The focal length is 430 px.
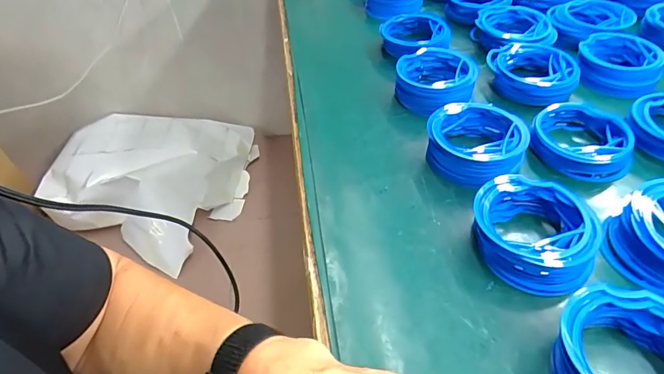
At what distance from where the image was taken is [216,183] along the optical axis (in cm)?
135.4

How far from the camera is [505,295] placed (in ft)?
1.194

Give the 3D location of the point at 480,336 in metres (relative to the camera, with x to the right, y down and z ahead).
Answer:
(0.115, 0.116, 0.337)

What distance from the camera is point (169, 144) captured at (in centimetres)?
143.6

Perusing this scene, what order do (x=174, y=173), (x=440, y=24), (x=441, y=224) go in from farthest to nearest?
1. (x=174, y=173)
2. (x=440, y=24)
3. (x=441, y=224)

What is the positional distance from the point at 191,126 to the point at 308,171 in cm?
118.6

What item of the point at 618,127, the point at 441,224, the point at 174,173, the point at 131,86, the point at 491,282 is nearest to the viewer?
the point at 491,282

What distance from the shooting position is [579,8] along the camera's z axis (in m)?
0.647

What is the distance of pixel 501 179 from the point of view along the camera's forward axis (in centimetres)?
40.5

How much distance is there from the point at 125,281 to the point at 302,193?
19.0 centimetres

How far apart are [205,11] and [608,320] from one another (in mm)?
1400

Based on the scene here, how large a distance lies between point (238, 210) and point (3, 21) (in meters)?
0.970

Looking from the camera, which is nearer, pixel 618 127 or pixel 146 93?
pixel 618 127

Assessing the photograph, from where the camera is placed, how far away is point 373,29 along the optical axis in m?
0.720

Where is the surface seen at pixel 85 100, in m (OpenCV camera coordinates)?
(-0.861, -0.300, 1.508)

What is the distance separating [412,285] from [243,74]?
134.0cm

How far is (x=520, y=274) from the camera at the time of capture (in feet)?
1.198

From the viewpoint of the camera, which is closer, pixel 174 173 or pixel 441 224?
pixel 441 224

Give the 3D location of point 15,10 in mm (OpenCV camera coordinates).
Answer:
(-1020, -570, 1396)

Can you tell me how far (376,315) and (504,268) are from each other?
120mm

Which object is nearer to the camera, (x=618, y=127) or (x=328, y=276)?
(x=328, y=276)

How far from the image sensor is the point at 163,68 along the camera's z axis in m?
1.520

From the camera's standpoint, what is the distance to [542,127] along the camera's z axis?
1.607 feet
